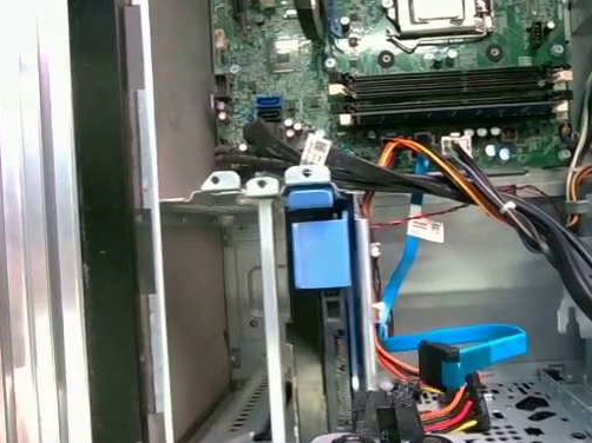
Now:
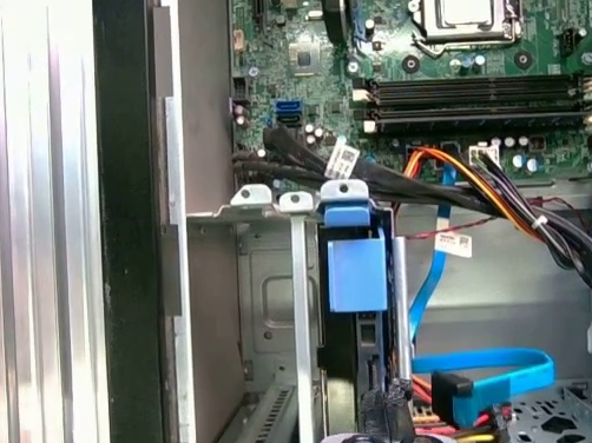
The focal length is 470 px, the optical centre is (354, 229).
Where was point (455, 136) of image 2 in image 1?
[429, 127]
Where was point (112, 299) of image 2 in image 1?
[90, 279]
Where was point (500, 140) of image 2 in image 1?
[473, 131]
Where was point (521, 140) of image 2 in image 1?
[493, 130]
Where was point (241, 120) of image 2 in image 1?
[222, 116]
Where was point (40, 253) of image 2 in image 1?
[33, 249]
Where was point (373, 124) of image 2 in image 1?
[348, 117]
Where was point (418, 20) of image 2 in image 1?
[392, 16]
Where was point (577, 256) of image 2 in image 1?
[543, 239]
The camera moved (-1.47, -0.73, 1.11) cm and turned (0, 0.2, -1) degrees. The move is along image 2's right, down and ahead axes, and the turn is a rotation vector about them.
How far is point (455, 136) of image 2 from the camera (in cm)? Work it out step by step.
Same point in image 1: (429, 127)
Lens distortion: small
With the camera's turn undone = (429, 127) rotated by (0, -0.2, 1) degrees = (429, 128)
Parallax in x = 429 - 455 = -26 px
Pixels from centre = 429 - 354 = 75 px
Depth = (focal length · move right - pixels from centre · move ahead) / parallax = (470 · (-1.47) - 75 · 1.11) / (-26) = (-690.9 - 83.25) / (-26) = -774.15 / (-26) = 29.8 cm
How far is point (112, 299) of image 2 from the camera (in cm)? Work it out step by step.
Same point in image 1: (90, 279)
Lens distortion: small
With the camera's turn undone = (90, 279) rotated by (0, -0.2, 1) degrees = (87, 274)
Parallax in x = 87 - 112 = -25 px
Pixels from centre = 87 - 354 = -267 px
Depth = (focal length · move right - pixels from centre · move ahead) / parallax = (470 · (-1.47) - (-267) · 1.11) / (-25) = (-690.9 - (-296.37)) / (-25) = -394.53 / (-25) = 15.8 cm
